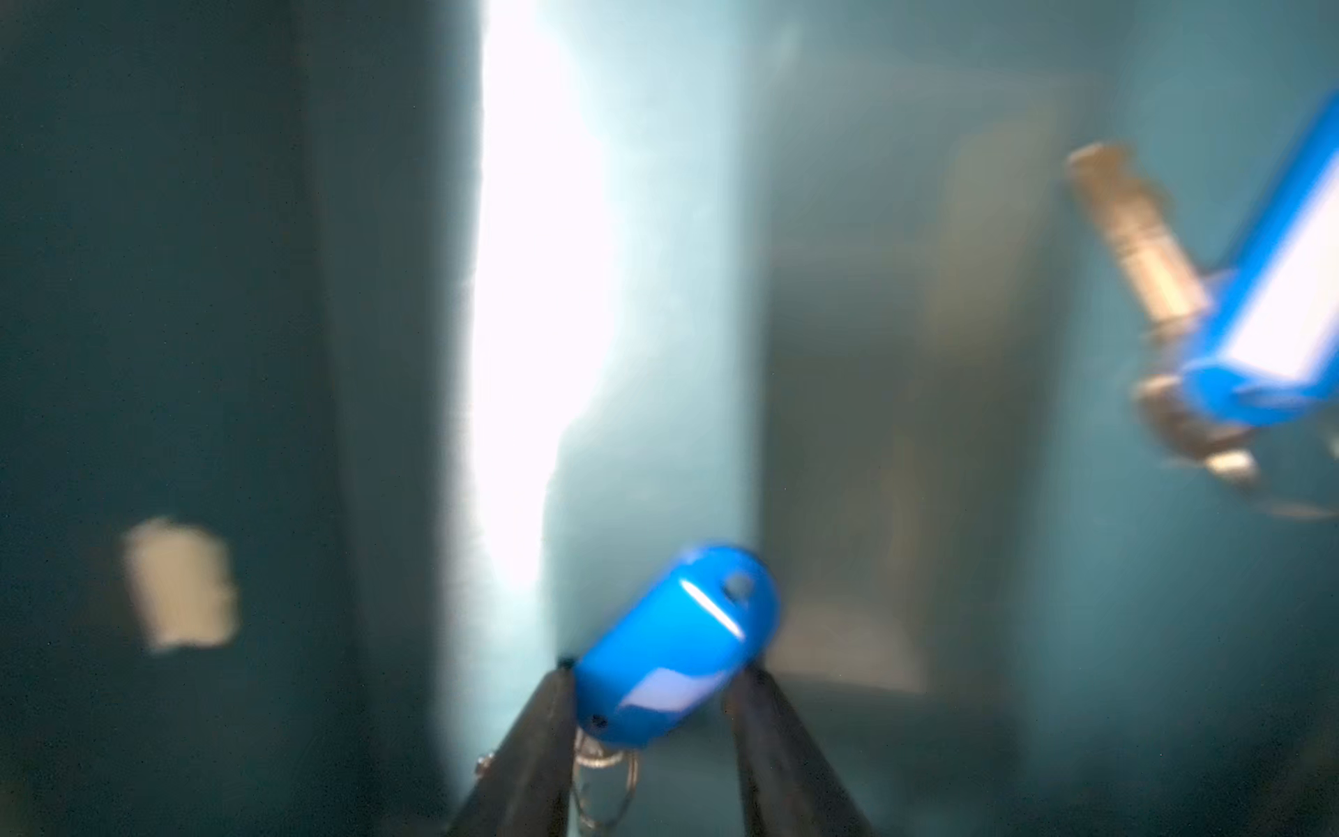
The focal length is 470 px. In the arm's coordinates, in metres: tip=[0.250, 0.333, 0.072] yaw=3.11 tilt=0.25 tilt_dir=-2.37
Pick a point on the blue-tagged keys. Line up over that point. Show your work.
Blue-tagged keys: pixel (673, 637)
Going straight down, the gripper lands at: (657, 690)
Error right in the picture ≈ 0.001 m
Error up in the picture ≈ 0.019 m
Picture right, in the arm's axes = (cos(yaw), sin(yaw)) = (cos(3.11), sin(3.11)) = (-1.000, 0.032)
Picture up, in the arm's axes = (-sin(yaw), cos(yaw)) = (-0.032, -1.000)
Move = error right × picture right + error up × picture up = 0.001 × (-1.000, 0.032) + 0.019 × (-0.032, -1.000) = (-0.002, -0.019) m
New position = tip + move = (0.250, 0.333) + (-0.002, -0.019) = (0.248, 0.314) m
Distance to move = √((-0.002)² + (-0.019)²) = 0.019 m
Lined up already (within 0.02 m)? 0.019 < 0.02, so yes
